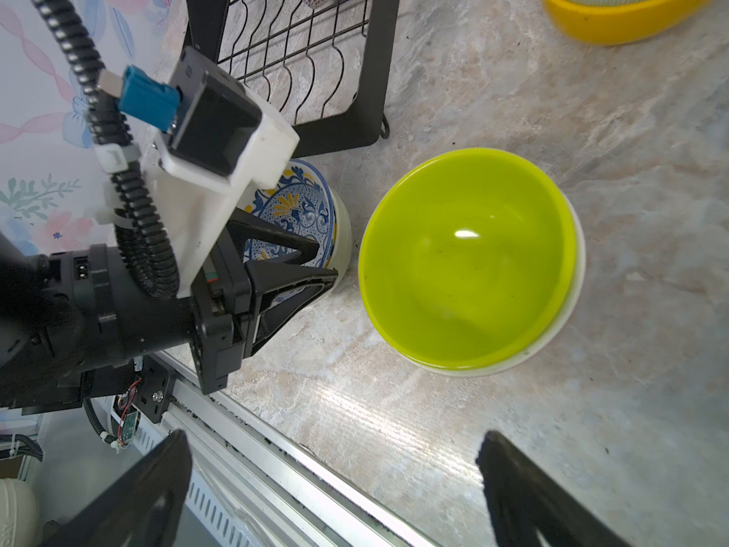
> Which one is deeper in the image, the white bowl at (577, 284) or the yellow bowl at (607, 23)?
The yellow bowl.
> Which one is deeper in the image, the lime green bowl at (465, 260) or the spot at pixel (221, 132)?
The lime green bowl at (465, 260).
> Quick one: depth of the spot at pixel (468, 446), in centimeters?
23.3 centimeters.
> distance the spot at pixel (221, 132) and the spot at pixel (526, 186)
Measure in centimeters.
15.1 centimeters.
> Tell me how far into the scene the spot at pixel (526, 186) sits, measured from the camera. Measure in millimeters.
170 millimeters.
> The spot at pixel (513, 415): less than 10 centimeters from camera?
No.
